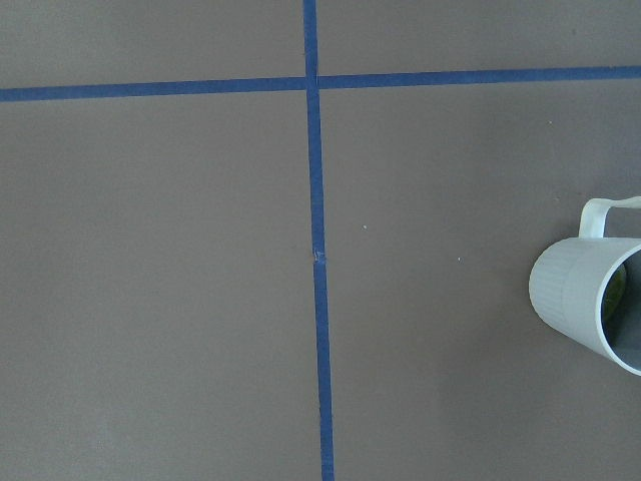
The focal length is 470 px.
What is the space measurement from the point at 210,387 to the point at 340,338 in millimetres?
110

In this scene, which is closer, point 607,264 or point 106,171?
point 607,264

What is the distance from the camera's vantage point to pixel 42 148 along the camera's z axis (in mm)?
361

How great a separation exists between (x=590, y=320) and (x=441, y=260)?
0.115 metres

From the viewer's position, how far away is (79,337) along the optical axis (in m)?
0.369

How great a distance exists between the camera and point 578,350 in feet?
1.227

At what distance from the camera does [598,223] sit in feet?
1.161

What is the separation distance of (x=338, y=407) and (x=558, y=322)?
17.8 centimetres

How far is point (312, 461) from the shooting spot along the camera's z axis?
14.79 inches

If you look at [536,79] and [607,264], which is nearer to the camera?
[607,264]

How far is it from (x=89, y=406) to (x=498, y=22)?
0.441 metres

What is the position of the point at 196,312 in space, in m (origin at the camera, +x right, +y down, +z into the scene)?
(-0.098, 0.055, 0.369)

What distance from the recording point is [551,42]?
1.185ft

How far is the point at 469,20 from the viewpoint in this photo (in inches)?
14.16

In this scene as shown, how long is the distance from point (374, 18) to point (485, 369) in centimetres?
28.9

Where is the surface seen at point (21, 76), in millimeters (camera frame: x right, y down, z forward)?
(-232, -129, 359)

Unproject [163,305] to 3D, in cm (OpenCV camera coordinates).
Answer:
(-12.4, 4.9, 36.8)

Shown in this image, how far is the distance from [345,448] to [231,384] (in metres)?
0.105

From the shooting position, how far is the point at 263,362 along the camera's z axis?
371 millimetres

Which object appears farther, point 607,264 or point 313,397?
point 313,397

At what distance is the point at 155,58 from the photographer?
359mm
